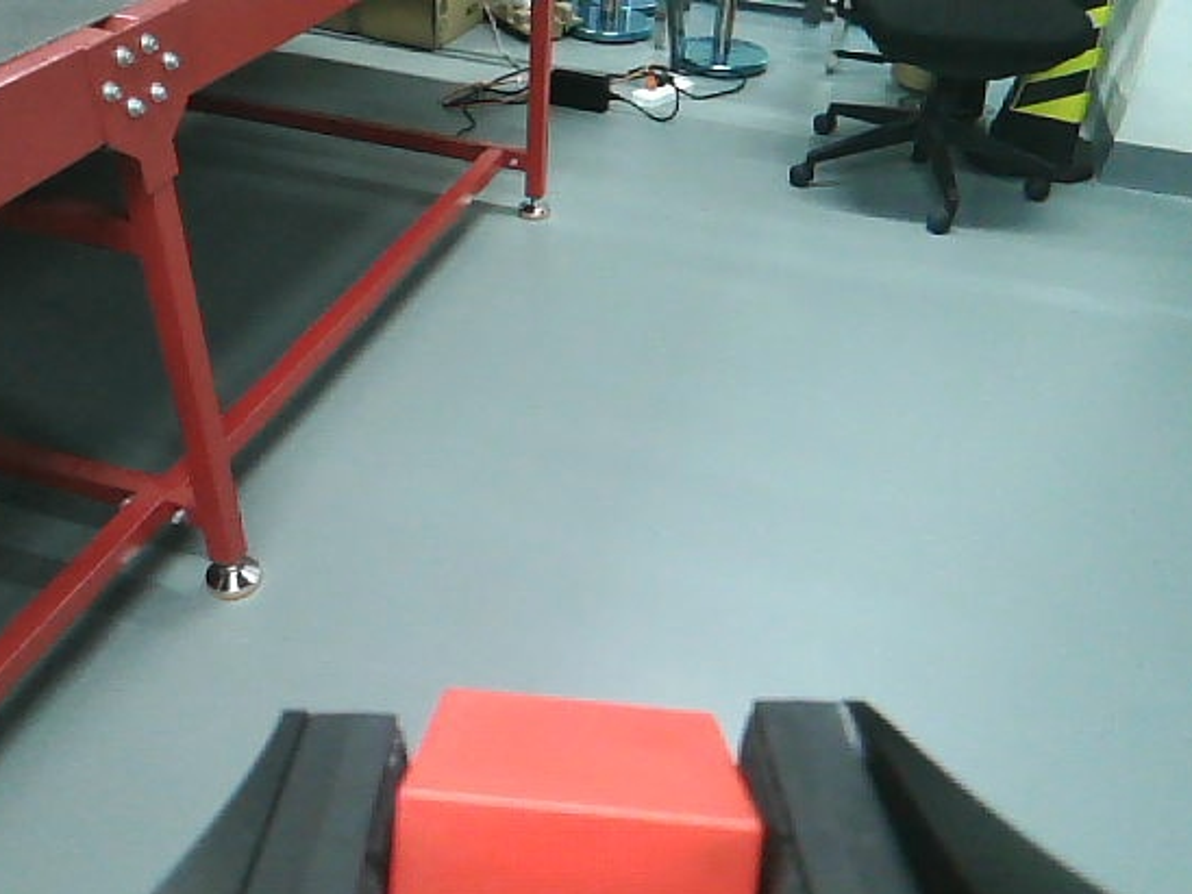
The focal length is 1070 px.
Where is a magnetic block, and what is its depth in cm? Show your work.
Location: (577, 849)
Edge pixels: (395, 863), (755, 893)
Span in pixels = sqrt((755 - 395)^2 + (893 - 863)^2) = 361 px
Real span ≈ 3.1 cm
Distance = focal length * real span / span in pixels = 1070 * 3.1 / 361 = 9.2 cm
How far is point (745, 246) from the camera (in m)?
2.533
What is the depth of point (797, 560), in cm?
167.7
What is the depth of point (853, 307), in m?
2.321
